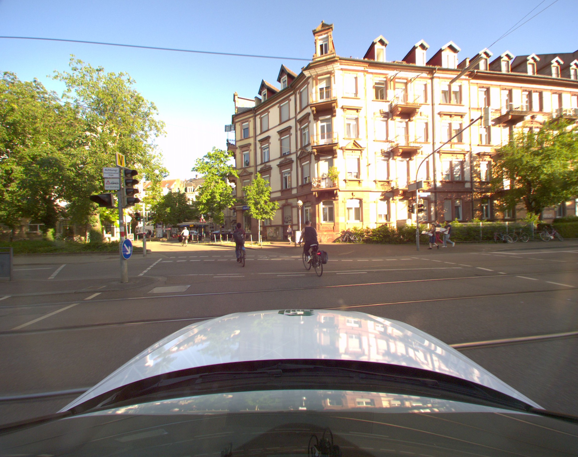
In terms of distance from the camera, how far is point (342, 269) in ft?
25.5

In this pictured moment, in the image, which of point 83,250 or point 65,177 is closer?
point 65,177

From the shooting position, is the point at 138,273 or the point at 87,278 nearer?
the point at 87,278

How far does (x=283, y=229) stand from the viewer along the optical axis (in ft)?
76.9

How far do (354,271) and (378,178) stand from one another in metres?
14.9

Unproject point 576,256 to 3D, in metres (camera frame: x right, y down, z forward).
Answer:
(13.36, 1.36, 10.19)

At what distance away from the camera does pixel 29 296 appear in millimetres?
5172

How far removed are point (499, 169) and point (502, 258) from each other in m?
13.3

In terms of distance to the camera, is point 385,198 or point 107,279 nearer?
point 107,279

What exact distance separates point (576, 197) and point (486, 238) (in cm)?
654

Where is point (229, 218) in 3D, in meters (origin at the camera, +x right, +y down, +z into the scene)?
(-18.33, -2.51, 62.63)

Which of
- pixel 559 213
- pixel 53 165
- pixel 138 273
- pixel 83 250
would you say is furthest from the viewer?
pixel 559 213

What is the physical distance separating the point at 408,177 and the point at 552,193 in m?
9.74

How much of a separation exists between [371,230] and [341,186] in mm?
4519

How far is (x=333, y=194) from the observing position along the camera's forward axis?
1901 cm

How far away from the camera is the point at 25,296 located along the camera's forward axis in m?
5.11

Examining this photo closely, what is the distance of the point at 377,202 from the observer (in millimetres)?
19457

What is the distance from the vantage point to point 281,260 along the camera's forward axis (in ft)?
35.4

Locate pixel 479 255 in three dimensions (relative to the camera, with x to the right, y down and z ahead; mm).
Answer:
(10044, 1493, 11662)

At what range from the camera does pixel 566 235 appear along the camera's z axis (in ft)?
53.6

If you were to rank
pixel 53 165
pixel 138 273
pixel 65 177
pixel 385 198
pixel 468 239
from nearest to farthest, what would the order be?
pixel 138 273 < pixel 53 165 < pixel 65 177 < pixel 468 239 < pixel 385 198

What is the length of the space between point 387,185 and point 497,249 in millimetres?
9078

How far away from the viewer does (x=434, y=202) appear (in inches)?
797
